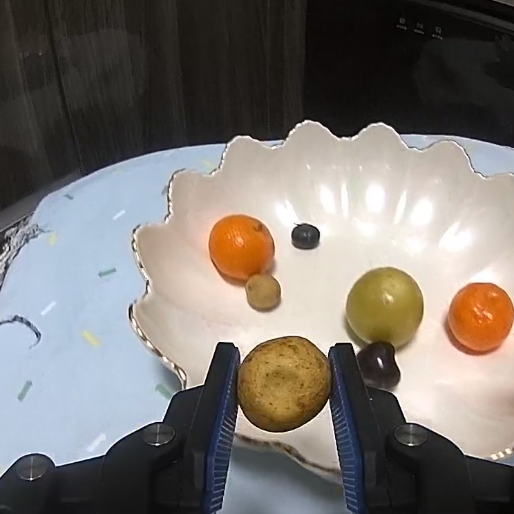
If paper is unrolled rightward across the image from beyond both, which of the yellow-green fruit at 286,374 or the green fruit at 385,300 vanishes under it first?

the yellow-green fruit

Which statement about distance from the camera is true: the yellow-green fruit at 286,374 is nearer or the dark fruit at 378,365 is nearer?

the yellow-green fruit is nearer

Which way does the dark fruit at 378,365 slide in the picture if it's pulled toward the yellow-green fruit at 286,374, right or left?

left

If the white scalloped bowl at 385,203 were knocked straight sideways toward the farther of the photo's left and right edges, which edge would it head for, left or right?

left

